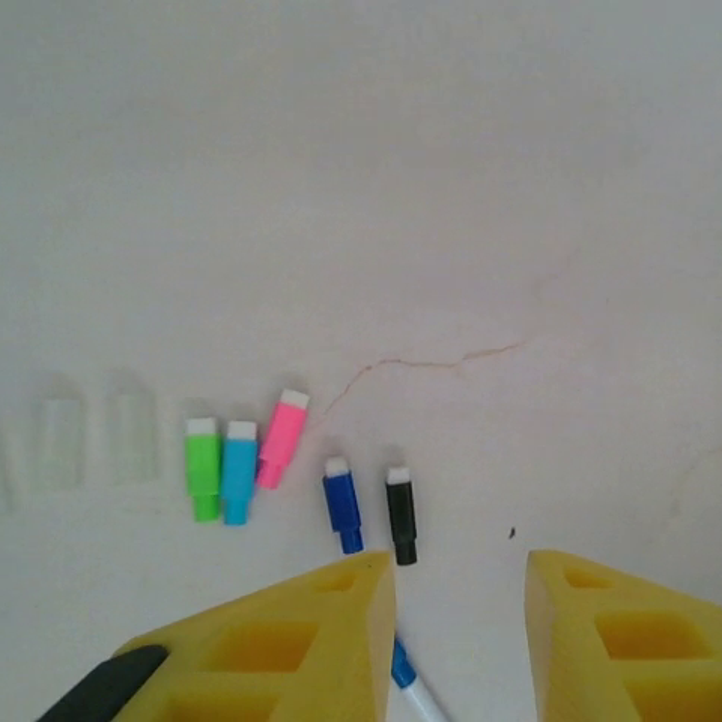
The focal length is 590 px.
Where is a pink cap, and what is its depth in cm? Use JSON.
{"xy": [288, 421], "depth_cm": 24.4}
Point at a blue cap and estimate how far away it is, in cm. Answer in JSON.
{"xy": [405, 676], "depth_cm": 24.4}
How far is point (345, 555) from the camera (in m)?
0.252
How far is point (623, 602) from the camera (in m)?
0.072
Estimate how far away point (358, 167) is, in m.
0.269
